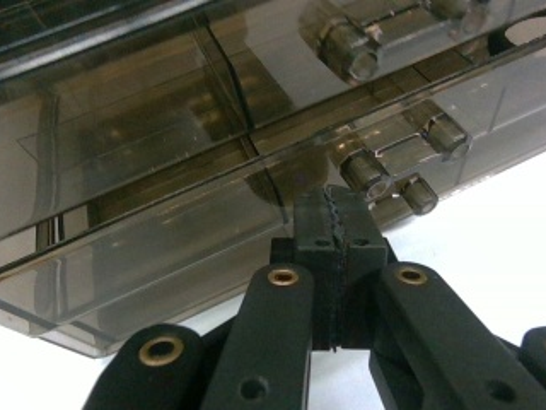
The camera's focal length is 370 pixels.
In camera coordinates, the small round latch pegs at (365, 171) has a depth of 0.091m.
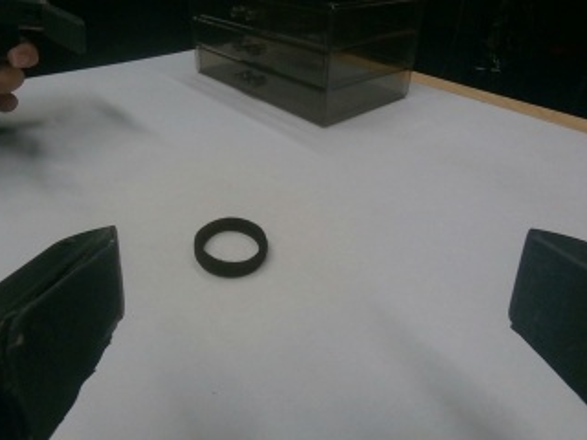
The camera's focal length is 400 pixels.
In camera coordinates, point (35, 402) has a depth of 0.062m.
